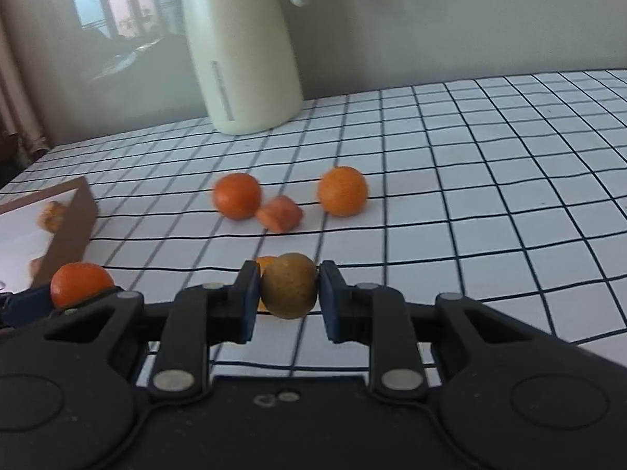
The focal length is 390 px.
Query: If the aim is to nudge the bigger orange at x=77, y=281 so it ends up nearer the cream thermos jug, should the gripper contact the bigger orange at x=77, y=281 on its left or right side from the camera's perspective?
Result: left
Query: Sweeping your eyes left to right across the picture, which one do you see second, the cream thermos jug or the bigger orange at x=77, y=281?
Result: the cream thermos jug
